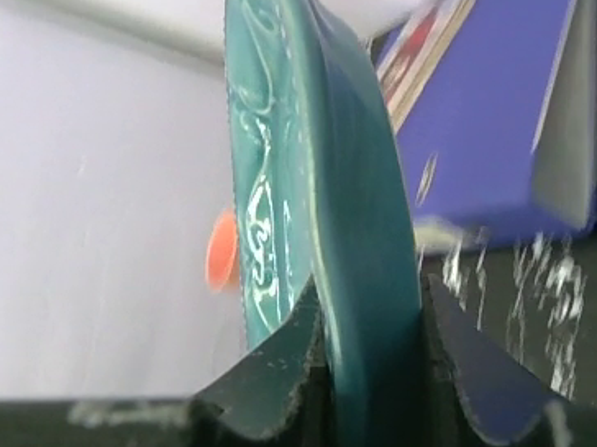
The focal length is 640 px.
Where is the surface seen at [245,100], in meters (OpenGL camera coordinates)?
(-0.018, 0.042, -0.224)

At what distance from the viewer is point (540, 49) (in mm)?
466

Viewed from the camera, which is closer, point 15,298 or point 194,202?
point 15,298

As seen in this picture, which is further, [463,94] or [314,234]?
[463,94]

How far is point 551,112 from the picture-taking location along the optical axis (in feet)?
1.43

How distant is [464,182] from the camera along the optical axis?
48.1cm

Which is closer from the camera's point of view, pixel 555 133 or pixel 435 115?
pixel 555 133

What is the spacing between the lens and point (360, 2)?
0.73 meters

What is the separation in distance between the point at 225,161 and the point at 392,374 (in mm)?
845

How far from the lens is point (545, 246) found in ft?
1.59

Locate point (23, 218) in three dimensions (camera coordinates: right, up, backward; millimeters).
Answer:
(-326, 7, -821)

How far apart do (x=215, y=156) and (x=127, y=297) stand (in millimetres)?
225

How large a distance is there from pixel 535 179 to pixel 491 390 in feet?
1.21

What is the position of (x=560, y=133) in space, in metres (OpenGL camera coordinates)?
(0.188, 0.065, -0.439)

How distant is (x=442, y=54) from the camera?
1.994 ft

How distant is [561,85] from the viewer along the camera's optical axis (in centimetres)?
44.8

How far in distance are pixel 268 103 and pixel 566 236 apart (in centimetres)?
33.8

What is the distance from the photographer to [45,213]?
0.83m

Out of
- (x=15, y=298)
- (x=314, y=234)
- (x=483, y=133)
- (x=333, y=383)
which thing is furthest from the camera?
(x=15, y=298)

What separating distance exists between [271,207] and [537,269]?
0.32m

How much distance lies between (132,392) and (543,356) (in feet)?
1.85

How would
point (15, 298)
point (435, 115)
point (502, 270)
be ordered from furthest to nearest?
point (15, 298) > point (435, 115) > point (502, 270)

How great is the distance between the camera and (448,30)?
60.9 cm
